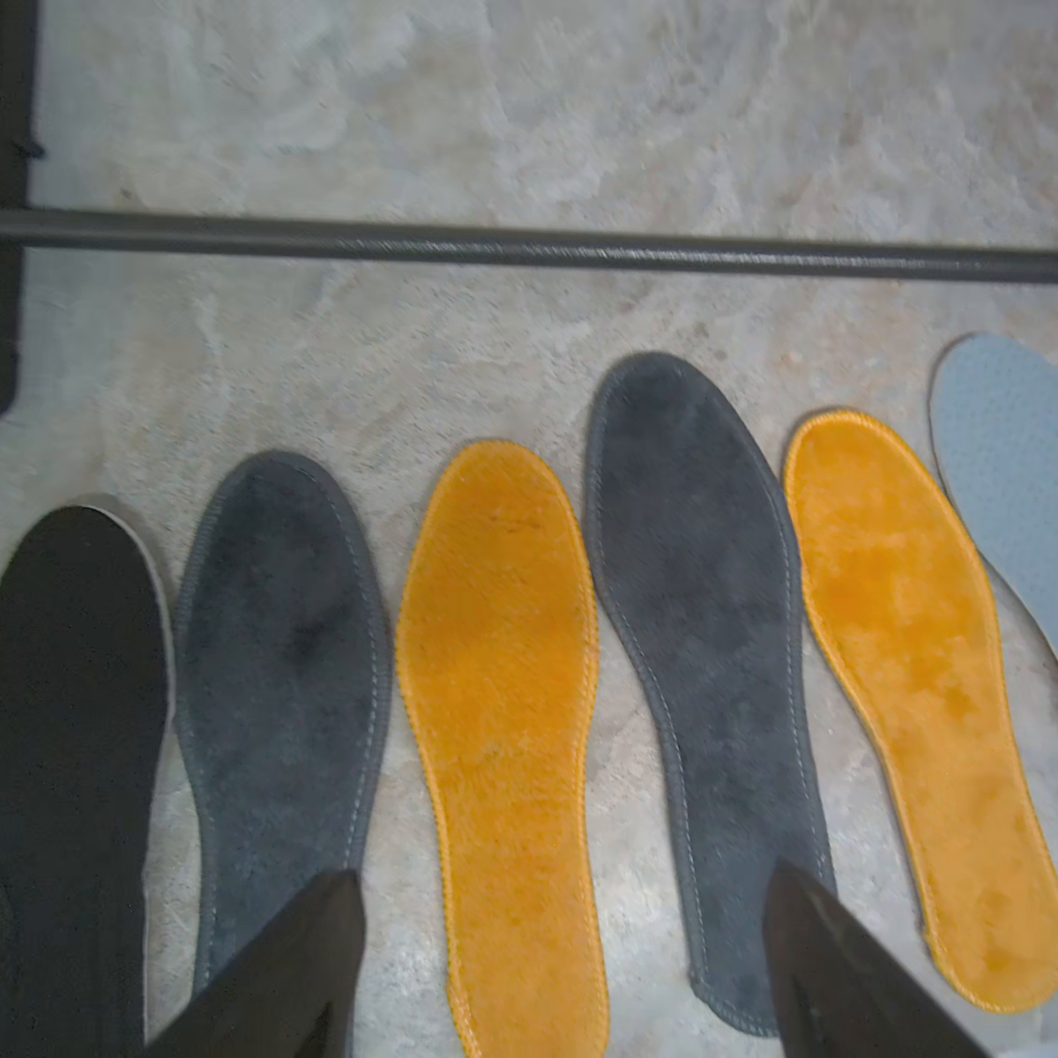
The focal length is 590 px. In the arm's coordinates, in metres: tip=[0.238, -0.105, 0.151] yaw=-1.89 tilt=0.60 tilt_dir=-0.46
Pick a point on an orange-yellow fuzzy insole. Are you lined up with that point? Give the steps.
Orange-yellow fuzzy insole: pixel (891, 570)
Going straight down, the gripper lands at: (532, 737)
Error right in the picture: about 0.153 m
Error up in the picture: about 0.063 m
Picture right, in the arm's axes = (cos(yaw), sin(yaw)) = (cos(-1.89), sin(-1.89)) = (-0.314, -0.949)
Picture up, in the arm's axes = (-sin(yaw), cos(yaw)) = (0.949, -0.314)
Move = error right * picture right + error up * picture up = 0.153 * (-0.314, -0.949) + 0.063 * (0.949, -0.314) = (0.012, -0.165) m
Goal = tip + move = (0.238, -0.105) + (0.012, -0.165) = (0.250, -0.270) m
Length of the move = sqrt(0.012^2 + (-0.165)^2) = 0.165 m
Lined up (within 0.02 m)? 0.165 >= 0.02, so no
